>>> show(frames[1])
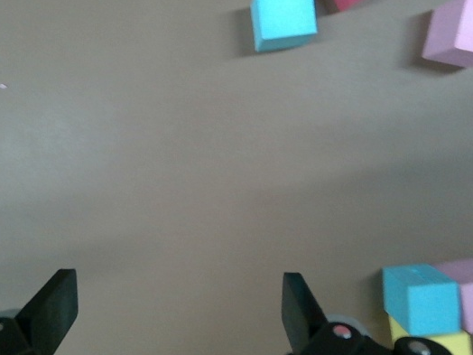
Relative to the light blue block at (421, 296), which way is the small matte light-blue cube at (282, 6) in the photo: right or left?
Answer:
Left.
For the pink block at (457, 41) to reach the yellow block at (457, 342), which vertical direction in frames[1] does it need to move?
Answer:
Down.
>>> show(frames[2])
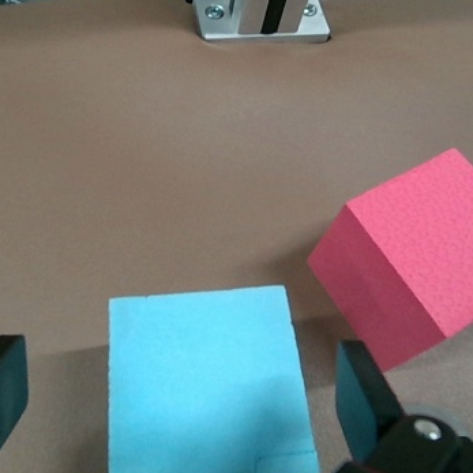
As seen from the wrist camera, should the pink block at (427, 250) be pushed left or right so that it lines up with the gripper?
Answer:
Left.
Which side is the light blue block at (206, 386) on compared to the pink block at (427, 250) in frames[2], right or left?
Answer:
Left.
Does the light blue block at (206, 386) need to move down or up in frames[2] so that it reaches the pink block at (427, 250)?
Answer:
Up.
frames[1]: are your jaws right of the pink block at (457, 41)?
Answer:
No.
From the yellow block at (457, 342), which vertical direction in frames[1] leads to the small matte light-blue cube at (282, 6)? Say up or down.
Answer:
Up.
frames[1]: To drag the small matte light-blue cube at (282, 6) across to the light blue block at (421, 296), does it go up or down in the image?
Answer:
Down.
